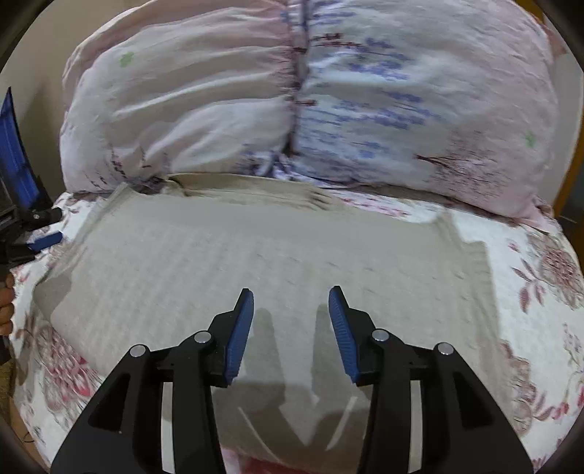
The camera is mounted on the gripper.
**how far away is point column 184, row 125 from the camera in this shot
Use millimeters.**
~221 mm

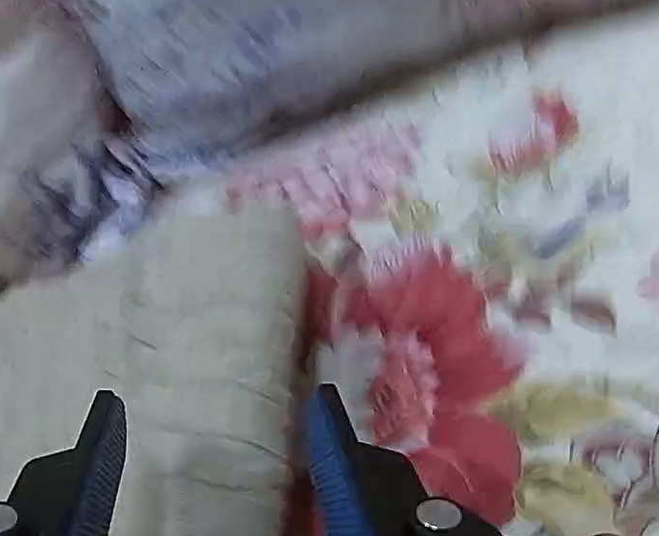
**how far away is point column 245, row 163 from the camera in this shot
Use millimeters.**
~290 mm

